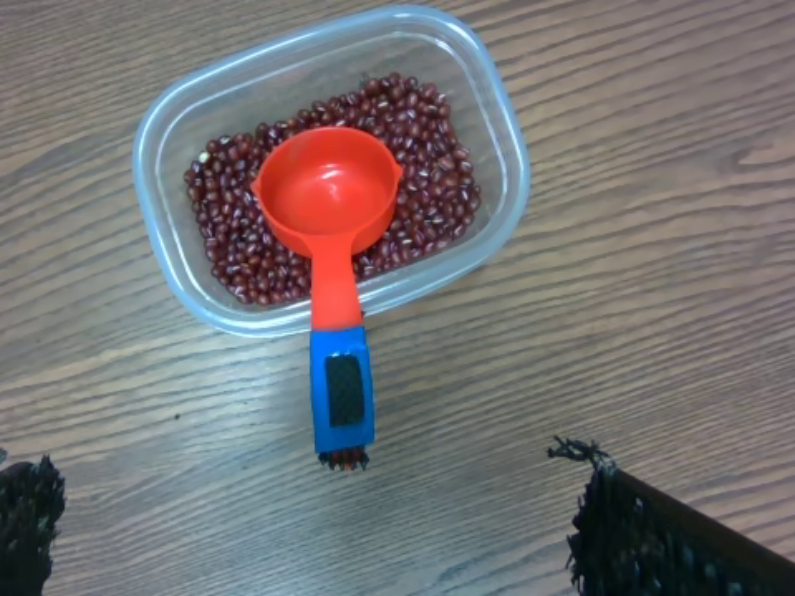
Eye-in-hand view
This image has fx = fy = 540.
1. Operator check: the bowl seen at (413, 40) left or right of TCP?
right
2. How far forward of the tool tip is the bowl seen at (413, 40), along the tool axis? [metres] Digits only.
0.187
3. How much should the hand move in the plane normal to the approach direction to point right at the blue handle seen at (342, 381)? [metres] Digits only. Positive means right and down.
(0.006, 0.040)
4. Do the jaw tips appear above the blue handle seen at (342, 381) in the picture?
nope
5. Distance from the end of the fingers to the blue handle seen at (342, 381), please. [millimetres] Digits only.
104
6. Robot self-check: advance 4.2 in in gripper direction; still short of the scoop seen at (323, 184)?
yep
